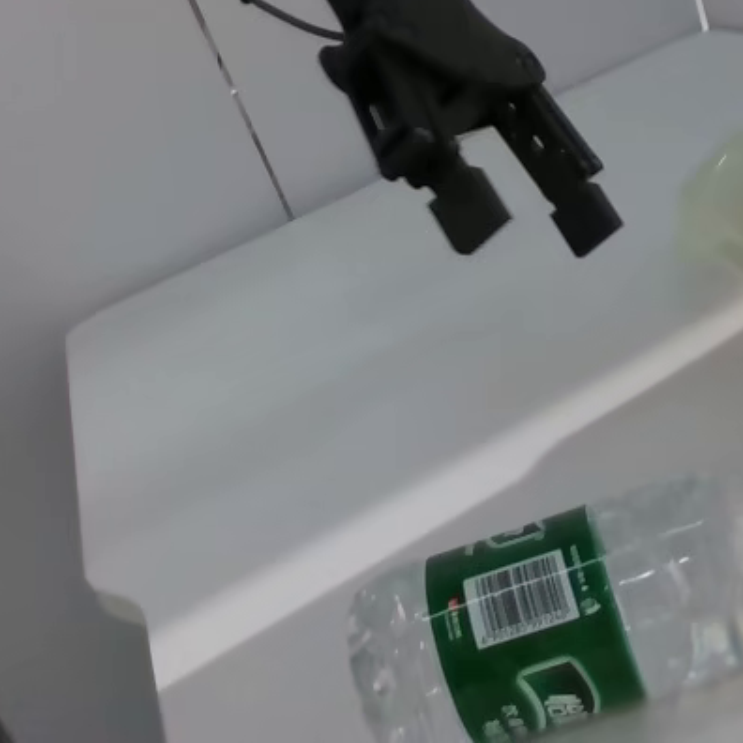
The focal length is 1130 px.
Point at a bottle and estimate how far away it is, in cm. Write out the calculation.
Pixel: (646, 593)
Opposite edges: (611, 500), (673, 692)
Span in pixels = √((673 − 611)² + (692 − 500)²) = 202 px
Real span ≈ 5.9 cm
Depth = focal length × real span / span in pixels = 1130 × 5.9 / 202 = 33.0 cm
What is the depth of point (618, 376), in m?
0.540
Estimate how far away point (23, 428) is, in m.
0.935
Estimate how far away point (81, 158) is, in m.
0.891
